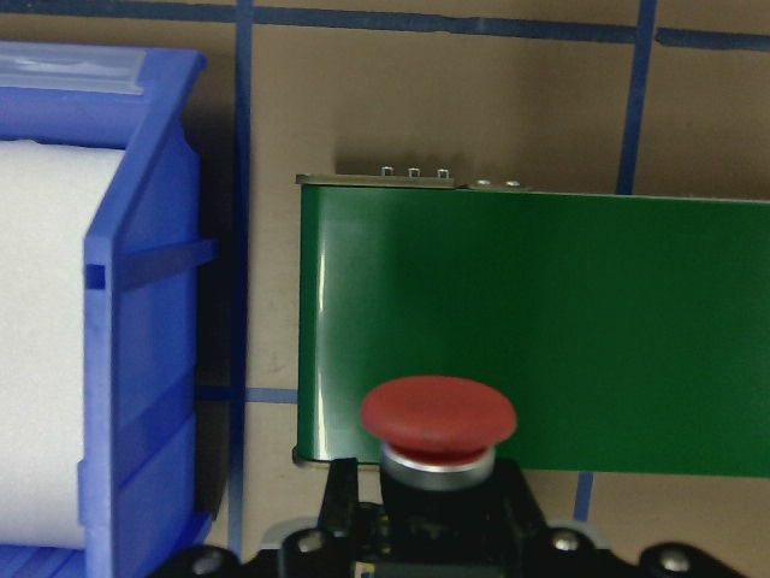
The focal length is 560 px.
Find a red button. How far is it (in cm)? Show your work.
Location: (434, 418)
Edge pixels: (362, 419), (515, 419)
Span in the image = 515 − 362 = 153 px
Real span ≈ 3.8 cm
Depth = focal length × real span / span in the image = 560 × 3.8 / 153 = 13.9 cm
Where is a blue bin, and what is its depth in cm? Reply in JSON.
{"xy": [102, 96], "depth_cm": 28.1}
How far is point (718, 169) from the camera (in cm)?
34.8
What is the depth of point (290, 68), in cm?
34.2
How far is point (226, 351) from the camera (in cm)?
37.2
